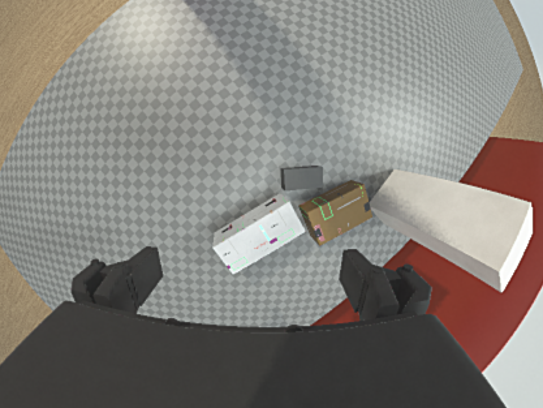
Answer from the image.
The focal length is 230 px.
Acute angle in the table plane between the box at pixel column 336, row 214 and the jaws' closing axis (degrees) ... 24
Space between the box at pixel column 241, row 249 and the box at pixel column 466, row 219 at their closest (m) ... 0.11
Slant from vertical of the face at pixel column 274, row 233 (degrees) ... 90
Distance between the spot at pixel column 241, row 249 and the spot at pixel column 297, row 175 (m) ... 0.11
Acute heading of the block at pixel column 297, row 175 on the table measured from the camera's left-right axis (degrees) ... 4
